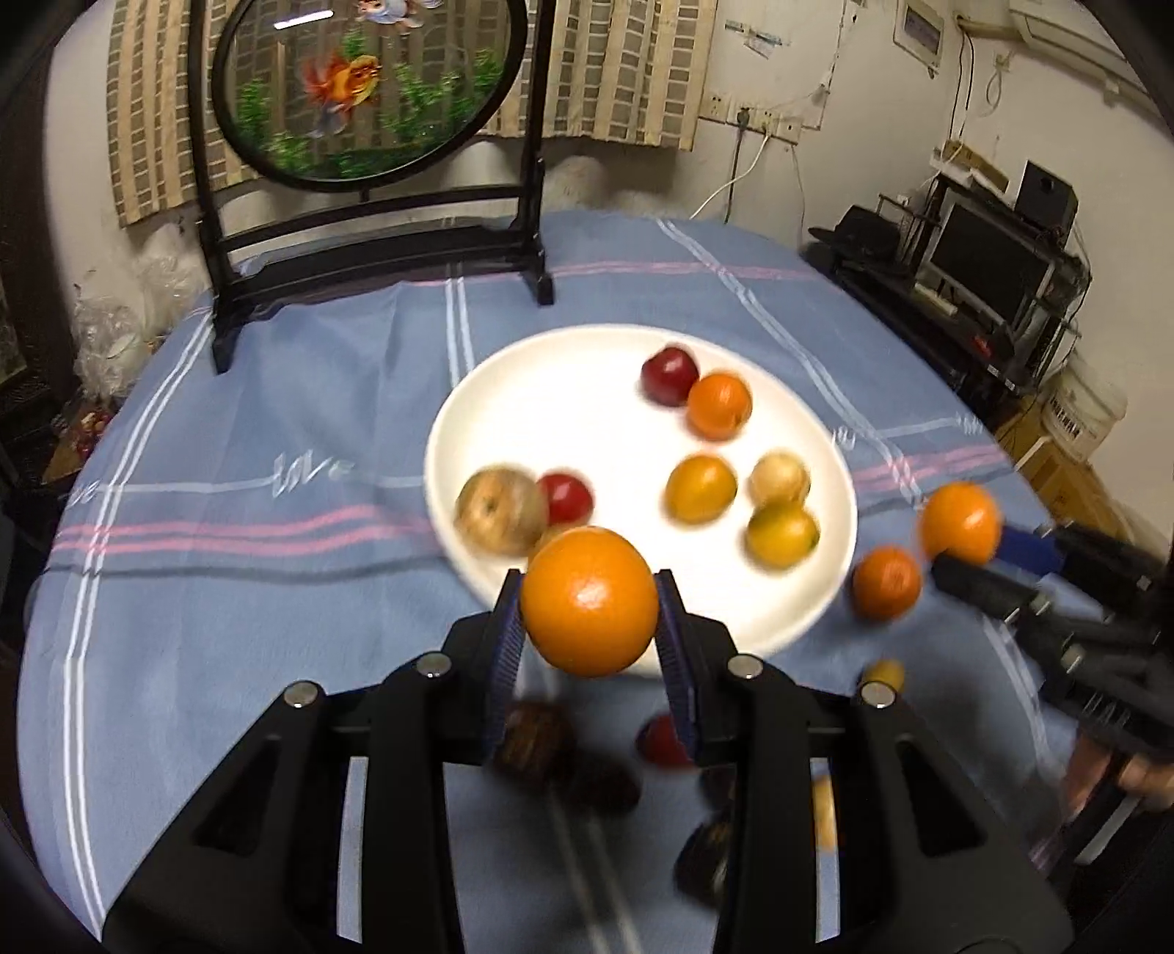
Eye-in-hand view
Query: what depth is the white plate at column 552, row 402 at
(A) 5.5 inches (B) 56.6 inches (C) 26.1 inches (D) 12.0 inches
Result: D
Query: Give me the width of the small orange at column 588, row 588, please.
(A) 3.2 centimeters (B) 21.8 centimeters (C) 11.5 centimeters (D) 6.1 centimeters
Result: A
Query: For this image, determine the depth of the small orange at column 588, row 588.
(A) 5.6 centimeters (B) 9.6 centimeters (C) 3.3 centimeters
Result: B
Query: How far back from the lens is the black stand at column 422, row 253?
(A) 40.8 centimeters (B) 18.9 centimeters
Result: A
